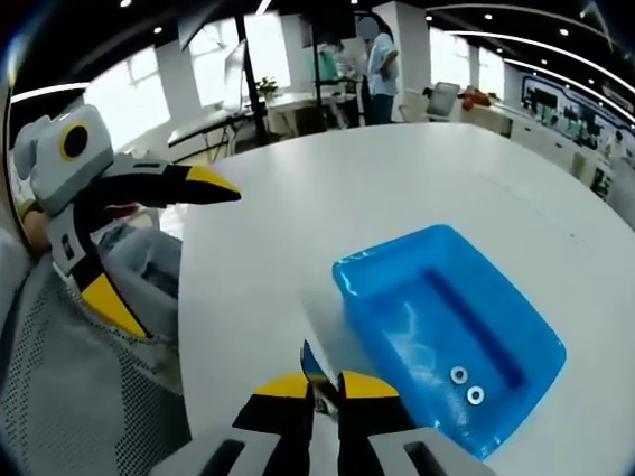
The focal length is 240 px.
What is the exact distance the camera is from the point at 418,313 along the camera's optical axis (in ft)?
0.61

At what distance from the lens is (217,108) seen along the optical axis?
10.312 ft

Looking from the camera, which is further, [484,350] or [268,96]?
[268,96]

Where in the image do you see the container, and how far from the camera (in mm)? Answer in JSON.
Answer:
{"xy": [411, 296], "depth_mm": 200}

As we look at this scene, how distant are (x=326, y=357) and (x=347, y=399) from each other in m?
0.10

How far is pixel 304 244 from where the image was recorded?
280 millimetres

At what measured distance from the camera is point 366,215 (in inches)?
12.34

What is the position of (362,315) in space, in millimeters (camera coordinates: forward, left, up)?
(149, -30, -51)

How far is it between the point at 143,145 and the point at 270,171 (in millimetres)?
3995

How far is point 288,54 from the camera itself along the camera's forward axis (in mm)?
2988

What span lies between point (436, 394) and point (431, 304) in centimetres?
8.4

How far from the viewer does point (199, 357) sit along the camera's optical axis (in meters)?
0.17

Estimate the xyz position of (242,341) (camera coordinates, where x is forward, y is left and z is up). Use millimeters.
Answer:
(187, 67, -90)

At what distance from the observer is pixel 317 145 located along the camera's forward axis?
59.1 centimetres

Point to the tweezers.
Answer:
(313, 365)

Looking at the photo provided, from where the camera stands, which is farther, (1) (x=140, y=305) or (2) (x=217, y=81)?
(2) (x=217, y=81)

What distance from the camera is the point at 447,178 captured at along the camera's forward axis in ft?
1.27

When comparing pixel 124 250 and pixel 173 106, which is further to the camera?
pixel 173 106

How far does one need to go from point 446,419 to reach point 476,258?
0.430 ft
